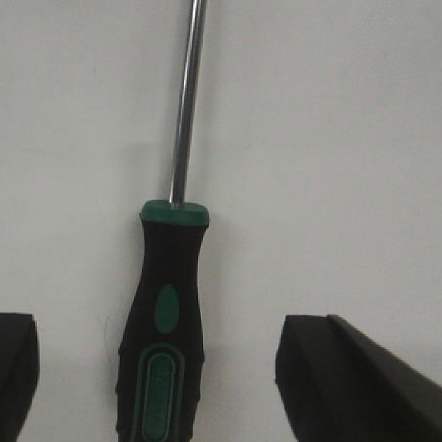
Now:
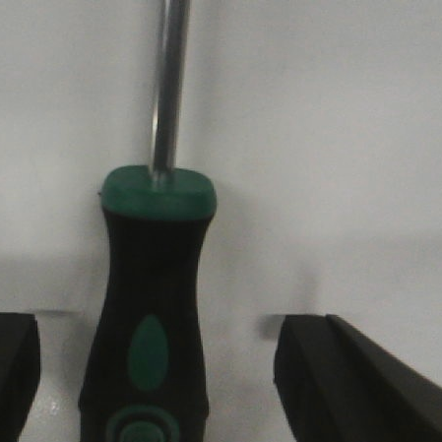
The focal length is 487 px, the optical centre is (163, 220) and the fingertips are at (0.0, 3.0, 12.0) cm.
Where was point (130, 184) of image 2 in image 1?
[158, 206]
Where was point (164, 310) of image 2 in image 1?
[177, 282]
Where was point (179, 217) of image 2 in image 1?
[186, 223]
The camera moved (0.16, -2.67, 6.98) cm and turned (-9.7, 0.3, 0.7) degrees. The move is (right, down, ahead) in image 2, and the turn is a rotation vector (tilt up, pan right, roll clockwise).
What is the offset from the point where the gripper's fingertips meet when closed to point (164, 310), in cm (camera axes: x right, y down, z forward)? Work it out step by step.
In image 1: (177, 282)
Lens distortion: small
Without the rotation = (177, 282) rotated by (9.7, -0.3, -0.7) degrees = (175, 199)
Parallax in y = 199 - 310 = -111 px
Pixels from centre = 199 - 220 = -21 px
Depth = (focal length * move down - pixels from centre * move ahead) / parallax = (487 * (-2.67) - (-21) * 6.98) / (-111) = (-1300.29 - (-146.58)) / (-111) = -1153.71 / (-111) = 10.4 cm
Right of the camera = (x - centre x) * depth / focal length = (164 - 163) * 10.4 / 487 = 0.0 cm
Down from the camera = (y - centre y) * depth / focal length = (310 - 220) * 10.4 / 487 = 1.9 cm
Offset = (right, down, depth) - fingertips = (0.0, 1.9, 10.4) - (0.0, 3.0, 12.0) = (0.0, -1.1, -1.6) cm
Would closing now pinch that exact spot? maybe
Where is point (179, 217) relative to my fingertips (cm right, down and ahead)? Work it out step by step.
In image 1: (186, 223)
Lens distortion: small
Without the rotation = (186, 223) rotated by (9.7, -0.3, -0.7) degrees = (183, 140)
Parallax in y = 140 - 217 = -77 px
Pixels from centre = 140 - 220 = -80 px
Depth = (focal length * move down - pixels from centre * move ahead) / parallax = (487 * (-2.67) - (-80) * 6.98) / (-77) = (-1300.29 - (-558.4)) / (-77) = -741.89 / (-77) = 9.6 cm
Right of the camera = (x - centre x) * depth / focal length = (179 - 163) * 9.6 / 487 = 0.3 cm
Down from the camera = (y - centre y) * depth / focal length = (217 - 220) * 9.6 / 487 = -0.1 cm
Offset = (right, down, depth) - fingertips = (0.3, -0.1, 9.6) - (0.0, 3.0, 12.0) = (0.3, -3.1, -2.4) cm
Would closing now pinch that exact spot? no
